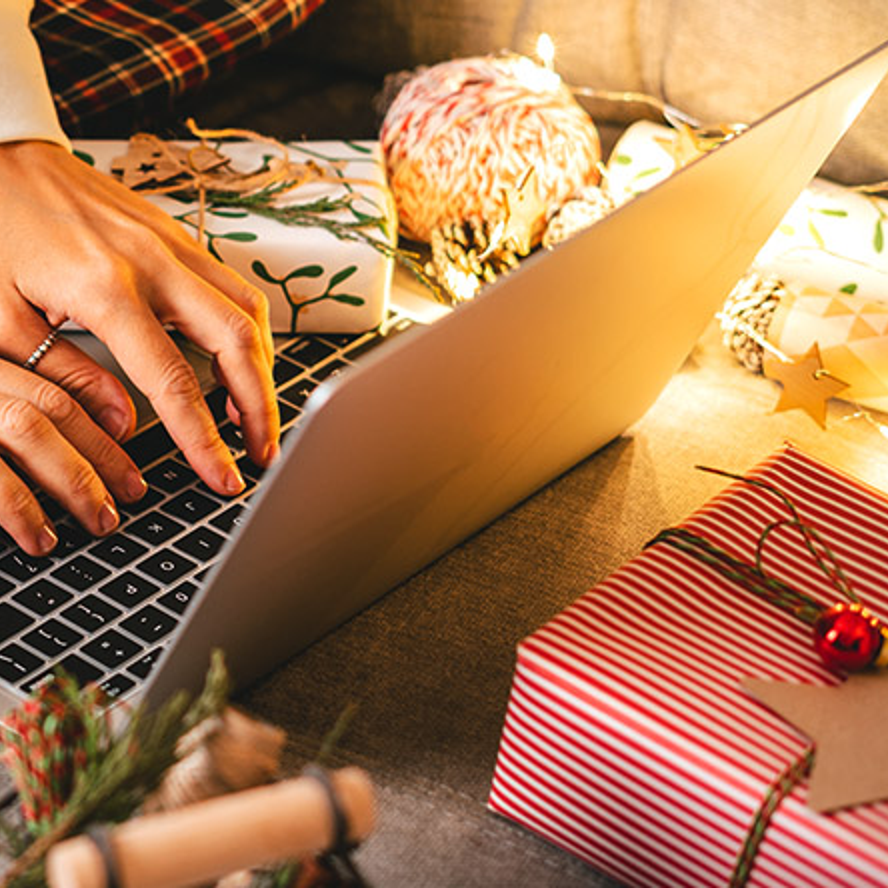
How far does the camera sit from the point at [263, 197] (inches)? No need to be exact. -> 35 inches
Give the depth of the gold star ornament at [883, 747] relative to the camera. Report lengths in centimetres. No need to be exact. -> 59 centimetres
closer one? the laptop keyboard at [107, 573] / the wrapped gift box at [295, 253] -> the laptop keyboard
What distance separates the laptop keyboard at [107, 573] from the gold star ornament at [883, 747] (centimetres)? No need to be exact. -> 27 centimetres
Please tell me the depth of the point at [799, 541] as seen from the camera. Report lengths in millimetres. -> 671 millimetres
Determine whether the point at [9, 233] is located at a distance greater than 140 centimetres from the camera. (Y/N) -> N
